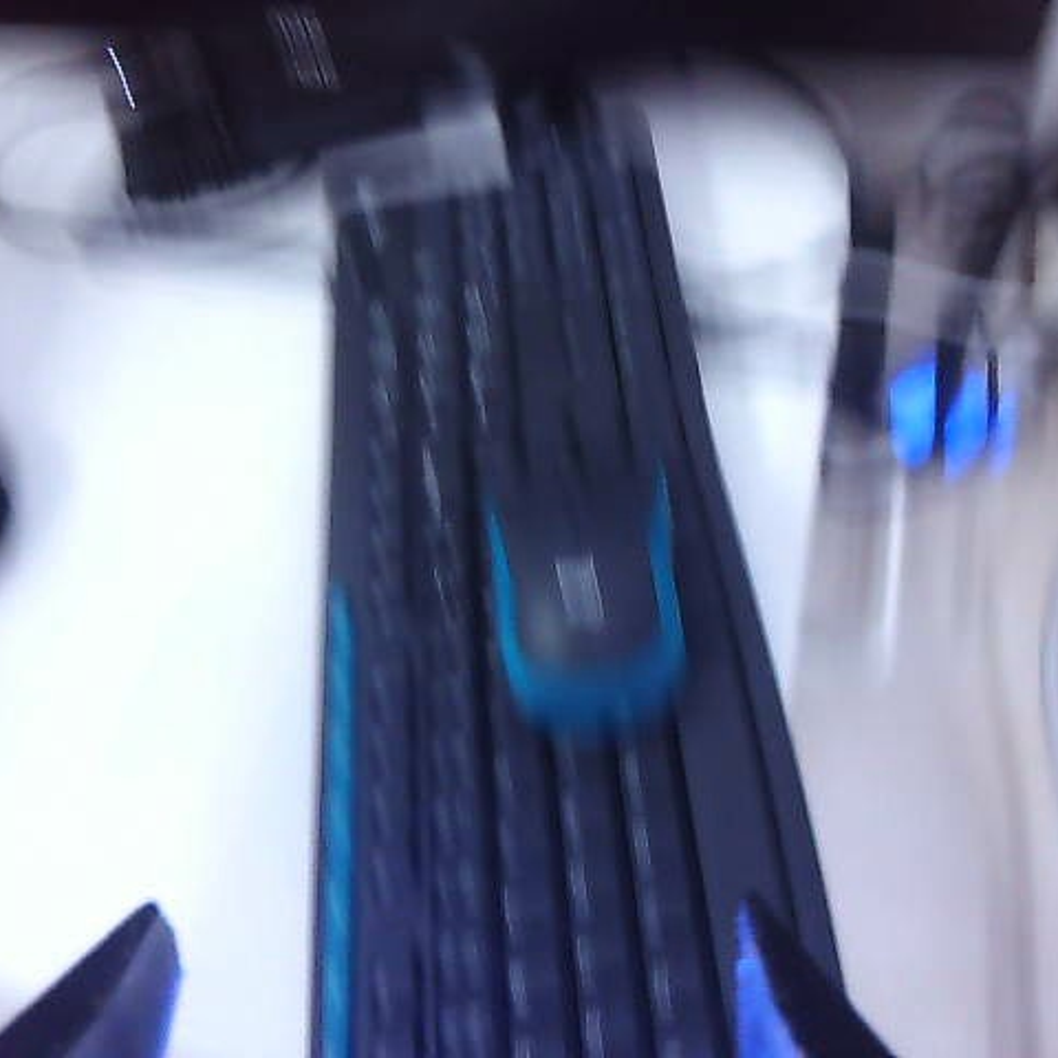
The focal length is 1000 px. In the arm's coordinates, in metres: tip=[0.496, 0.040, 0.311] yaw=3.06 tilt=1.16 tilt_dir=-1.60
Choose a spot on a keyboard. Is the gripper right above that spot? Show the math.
Keyboard: pixel (461, 750)
Spot straight below the gripper: below the image
Gap right in the image ≈ -0.049 m
Gap up in the image ≈ 0.096 m
Image right, in the arm's axes = (cos(yaw), sin(yaw)) = (cos(3.06), sin(3.06)) = (-0.997, 0.082)
Image up, in the arm's axes = (-sin(yaw), cos(yaw)) = (-0.082, -0.997)
Move = gap right × image right + gap up × image up = -0.049 × (-0.997, 0.082) + 0.096 × (-0.082, -0.997) = (0.041, -0.100) m
Target = tip + move = (0.496, 0.040) + (0.041, -0.100) = (0.537, -0.060) m
Distance to move = √(0.041² + (-0.100)²) = 0.108 m
Lined up (within 0.02 m)? 0.108 ≥ 0.02, so no
